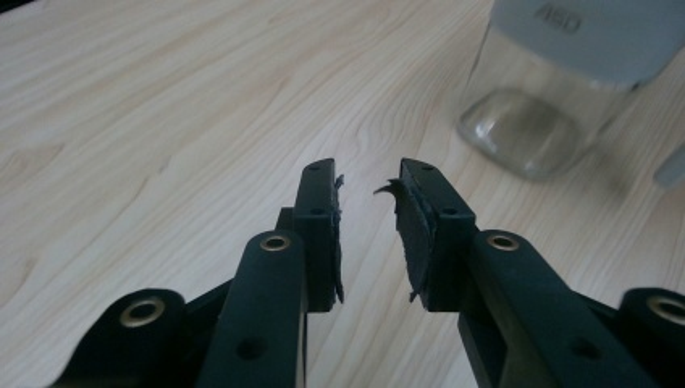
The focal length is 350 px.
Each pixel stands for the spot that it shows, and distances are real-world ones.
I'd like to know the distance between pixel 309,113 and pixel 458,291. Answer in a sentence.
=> The distance from pixel 309,113 to pixel 458,291 is 6.7 inches.
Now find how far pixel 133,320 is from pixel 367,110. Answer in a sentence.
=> Pixel 367,110 and pixel 133,320 sit about 7.6 inches from each other.
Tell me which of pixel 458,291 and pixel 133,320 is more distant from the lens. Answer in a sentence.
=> Of the pair pixel 458,291 and pixel 133,320, the one farther out is pixel 458,291.
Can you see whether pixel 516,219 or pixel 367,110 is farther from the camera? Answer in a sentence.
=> When pixel 516,219 and pixel 367,110 are compared by camera distance, the farther is pixel 367,110.
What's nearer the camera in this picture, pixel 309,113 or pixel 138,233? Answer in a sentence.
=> Out of pixel 309,113 and pixel 138,233, closest to the camera is pixel 138,233.
